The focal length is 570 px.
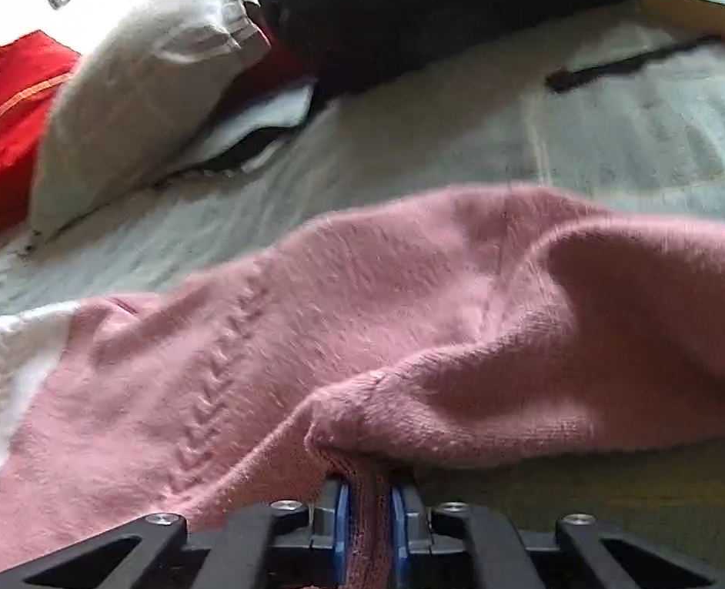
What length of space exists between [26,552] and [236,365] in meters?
0.149

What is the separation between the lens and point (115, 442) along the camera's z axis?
0.251 meters

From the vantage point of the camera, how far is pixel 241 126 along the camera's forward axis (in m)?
0.588

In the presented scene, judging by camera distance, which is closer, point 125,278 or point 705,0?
point 705,0

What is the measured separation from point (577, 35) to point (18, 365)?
0.485 meters

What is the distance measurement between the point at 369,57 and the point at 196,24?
0.261 m

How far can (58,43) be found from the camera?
3.913ft

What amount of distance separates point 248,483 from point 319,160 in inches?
12.09

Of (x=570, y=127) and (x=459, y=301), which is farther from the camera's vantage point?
(x=570, y=127)

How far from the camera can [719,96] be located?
0.886 feet

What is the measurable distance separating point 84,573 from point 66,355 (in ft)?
0.998

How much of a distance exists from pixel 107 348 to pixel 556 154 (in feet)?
0.900

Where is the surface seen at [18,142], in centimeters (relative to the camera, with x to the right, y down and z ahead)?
(-64.8, -30.3, 91.9)

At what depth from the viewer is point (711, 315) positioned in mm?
123

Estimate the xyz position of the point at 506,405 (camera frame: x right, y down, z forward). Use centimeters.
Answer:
(3.7, 2.8, 14.2)

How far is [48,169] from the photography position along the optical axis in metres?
0.685

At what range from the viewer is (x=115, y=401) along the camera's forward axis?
0.276m

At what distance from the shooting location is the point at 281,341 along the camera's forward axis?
216 millimetres

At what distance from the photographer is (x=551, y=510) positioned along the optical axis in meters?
0.147

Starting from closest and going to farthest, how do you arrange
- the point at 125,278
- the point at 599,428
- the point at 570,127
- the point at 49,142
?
1. the point at 599,428
2. the point at 570,127
3. the point at 125,278
4. the point at 49,142

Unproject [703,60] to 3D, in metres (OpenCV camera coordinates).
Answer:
(0.222, -0.160, 0.307)

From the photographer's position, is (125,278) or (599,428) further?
(125,278)

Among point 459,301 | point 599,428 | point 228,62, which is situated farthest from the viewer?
point 228,62
